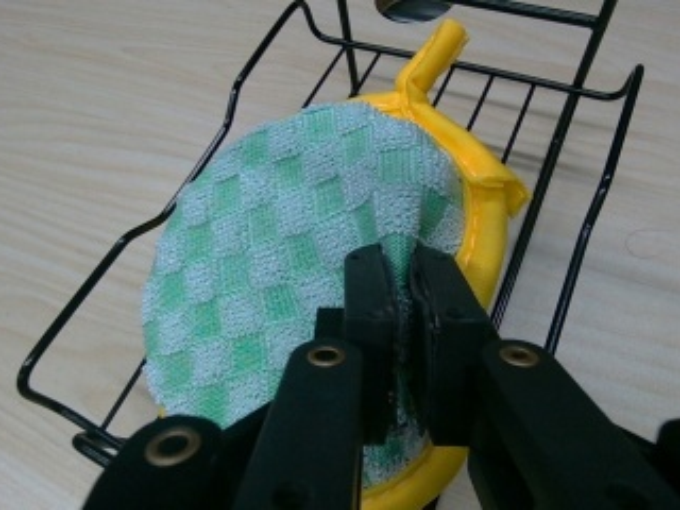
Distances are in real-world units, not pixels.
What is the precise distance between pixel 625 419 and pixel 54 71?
37.2cm

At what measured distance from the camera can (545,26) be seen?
0.25m

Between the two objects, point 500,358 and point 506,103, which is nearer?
point 500,358

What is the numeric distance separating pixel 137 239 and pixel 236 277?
0.446 feet

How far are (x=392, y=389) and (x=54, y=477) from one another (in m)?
0.18

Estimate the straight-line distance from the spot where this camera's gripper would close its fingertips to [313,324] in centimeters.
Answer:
2.4

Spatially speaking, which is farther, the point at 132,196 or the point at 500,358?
the point at 132,196

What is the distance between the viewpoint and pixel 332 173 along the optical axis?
11.2 centimetres

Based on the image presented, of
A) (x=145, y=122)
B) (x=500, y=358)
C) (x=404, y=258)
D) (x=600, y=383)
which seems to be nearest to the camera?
(x=500, y=358)

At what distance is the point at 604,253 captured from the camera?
0.19 meters

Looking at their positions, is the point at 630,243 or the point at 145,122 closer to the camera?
the point at 630,243

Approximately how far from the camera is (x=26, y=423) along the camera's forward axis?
0.20 metres

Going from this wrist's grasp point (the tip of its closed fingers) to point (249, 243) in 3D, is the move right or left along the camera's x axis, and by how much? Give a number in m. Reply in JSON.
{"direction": "left", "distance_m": 0.036}

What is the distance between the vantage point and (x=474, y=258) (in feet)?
0.35

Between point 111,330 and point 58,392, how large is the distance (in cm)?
3.3

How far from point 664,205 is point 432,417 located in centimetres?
17.5

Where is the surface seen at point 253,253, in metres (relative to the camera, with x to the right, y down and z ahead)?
(-0.022, 0.000, 0.118)

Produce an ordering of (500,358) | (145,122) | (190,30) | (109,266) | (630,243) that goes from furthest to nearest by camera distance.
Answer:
1. (190,30)
2. (145,122)
3. (109,266)
4. (630,243)
5. (500,358)

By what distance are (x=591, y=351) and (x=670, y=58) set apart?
16.3 cm

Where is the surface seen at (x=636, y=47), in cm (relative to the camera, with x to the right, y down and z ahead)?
(15.3, -10.7, 23.2)

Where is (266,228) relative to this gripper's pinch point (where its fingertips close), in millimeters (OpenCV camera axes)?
(-31, -13, 6)

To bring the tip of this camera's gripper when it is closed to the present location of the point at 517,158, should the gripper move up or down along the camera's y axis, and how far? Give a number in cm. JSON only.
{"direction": "up", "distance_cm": 5.2}

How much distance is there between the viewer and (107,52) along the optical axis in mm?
308

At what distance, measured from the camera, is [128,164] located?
257mm

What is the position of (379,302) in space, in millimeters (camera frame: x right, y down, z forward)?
(7, 8, 78)

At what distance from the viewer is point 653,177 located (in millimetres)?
198

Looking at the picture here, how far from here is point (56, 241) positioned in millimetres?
241
